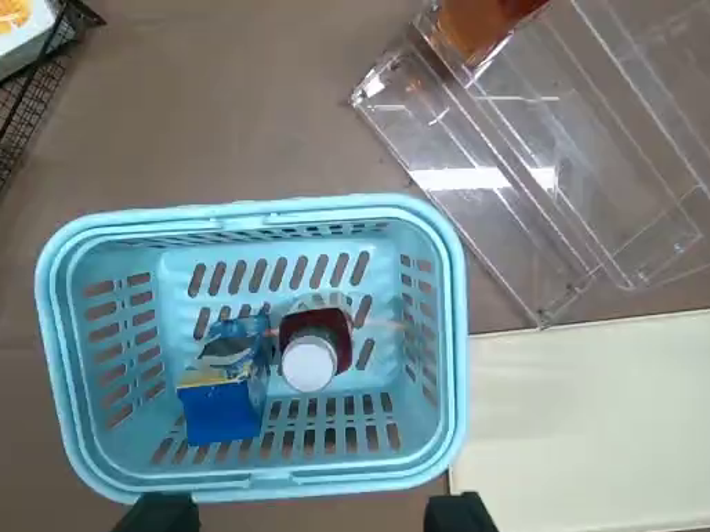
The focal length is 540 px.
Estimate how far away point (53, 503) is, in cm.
62.8
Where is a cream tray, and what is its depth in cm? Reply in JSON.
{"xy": [619, 415], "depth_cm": 60.5}
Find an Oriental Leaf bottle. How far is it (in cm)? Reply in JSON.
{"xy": [310, 353], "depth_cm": 38.1}
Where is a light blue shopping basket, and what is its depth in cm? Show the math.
Location: (247, 223)
Edges: (48, 364), (467, 337)
Size in the image = √((467 - 48)² + (364 - 337)²) = 420 px
Real size ≈ 32.0 cm
Distance = focal length × real size / size in the image = 540 × 32.0 / 420 = 41.1 cm
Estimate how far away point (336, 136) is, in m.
0.544
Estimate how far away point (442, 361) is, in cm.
42.3
